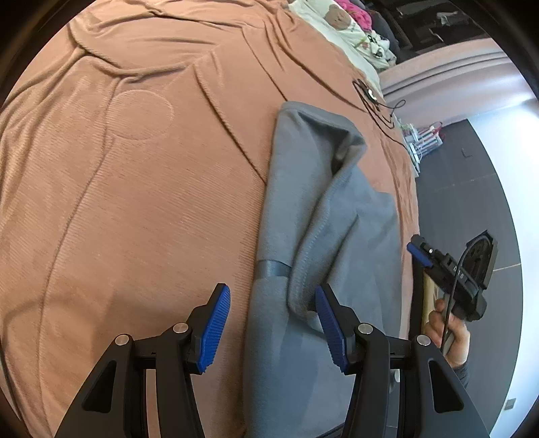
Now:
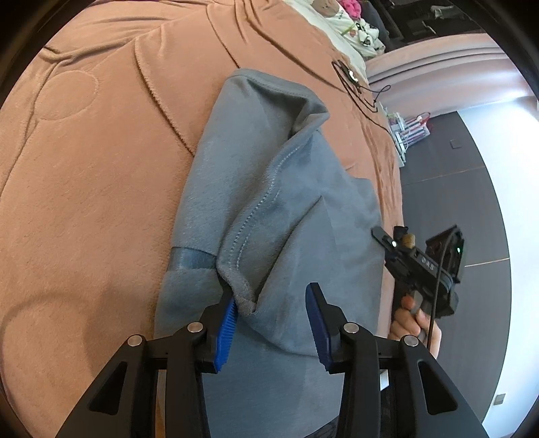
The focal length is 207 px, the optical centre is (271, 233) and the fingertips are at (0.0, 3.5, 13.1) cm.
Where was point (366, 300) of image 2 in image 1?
[391, 303]
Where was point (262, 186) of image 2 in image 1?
[322, 214]
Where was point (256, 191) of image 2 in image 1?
[318, 217]
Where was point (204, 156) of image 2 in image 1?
[275, 186]
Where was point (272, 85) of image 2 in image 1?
[319, 117]
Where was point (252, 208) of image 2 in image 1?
[316, 231]
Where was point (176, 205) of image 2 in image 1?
[257, 225]
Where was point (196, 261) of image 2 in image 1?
[278, 271]
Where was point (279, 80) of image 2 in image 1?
[323, 112]
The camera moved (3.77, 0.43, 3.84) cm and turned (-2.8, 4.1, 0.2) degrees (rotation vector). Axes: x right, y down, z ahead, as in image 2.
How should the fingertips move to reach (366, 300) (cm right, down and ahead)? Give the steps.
Same point in image 1: (391, 303)
Lens distortion: too large to triangulate
Depth: about 22.8 cm
Right of the camera: about 11.8 cm
Down from the camera: about 8.3 cm
From the fingertips = (right, down, depth) - fingertips = (11.8, 8.3, 22.8) - (0.0, 3.5, 13.1) = (11.8, 4.8, 9.7) cm
Would the fingertips close on that exact spot? no
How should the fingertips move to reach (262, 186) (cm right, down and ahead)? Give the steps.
Same point in image 1: (322, 214)
Lens distortion: small
Without the rotation = (322, 214) rotated by (2.8, -4.1, -0.2) degrees = (307, 204)
Disparity in x = 307 - 262 = 45 px
Pixels from centre = 307 - 271 = 36 px
Depth = (focal length * move right - pixels from centre * move ahead) / disparity = (207 * 3.77 - 36 * 3.84) / 45 = (780.39 - 138.24) / 45 = 642.15 / 45 = 14.3 cm
Right of the camera = (x - centre x) * depth / focal length = (262 - 271) * 14.3 / 207 = -0.6 cm
Down from the camera = (y - centre y) * depth / focal length = (186 - 233) * 14.3 / 207 = -3.2 cm
From the fingertips = (right, down, depth) - fingertips = (-0.6, -3.2, 14.3) - (0.0, 3.5, 13.1) = (-0.6, -6.7, 1.2) cm
Would the fingertips close on that exact spot? no
